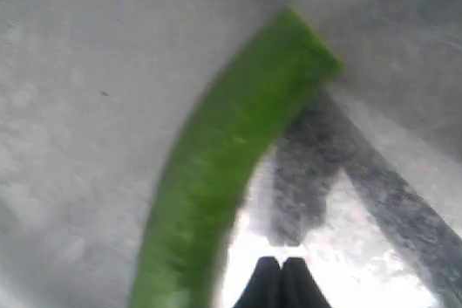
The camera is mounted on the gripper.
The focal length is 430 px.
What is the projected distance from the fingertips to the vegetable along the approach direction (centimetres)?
2.1 cm
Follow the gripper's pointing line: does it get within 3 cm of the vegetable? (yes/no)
no
